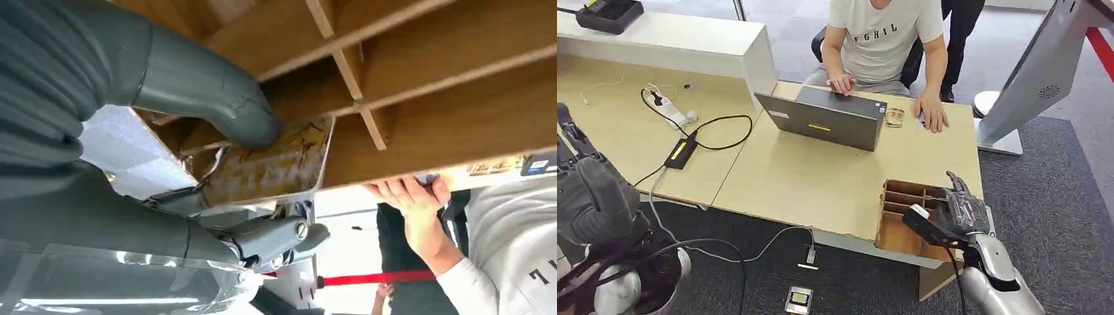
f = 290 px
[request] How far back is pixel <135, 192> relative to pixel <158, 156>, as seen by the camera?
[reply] That's about 0.83 metres.
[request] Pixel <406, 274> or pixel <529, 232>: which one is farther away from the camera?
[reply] Farther: pixel <406, 274>
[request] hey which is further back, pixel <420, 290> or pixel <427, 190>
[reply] Pixel <420, 290> lies farther out.
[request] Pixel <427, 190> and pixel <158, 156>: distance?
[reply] I'd say 2.17 metres.
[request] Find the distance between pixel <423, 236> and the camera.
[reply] Somewhere near 0.63 metres.
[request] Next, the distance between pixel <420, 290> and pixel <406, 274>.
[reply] Roughly 0.09 metres in a straight line.
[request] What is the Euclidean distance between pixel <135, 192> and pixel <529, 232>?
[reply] The distance is about 3.26 metres.
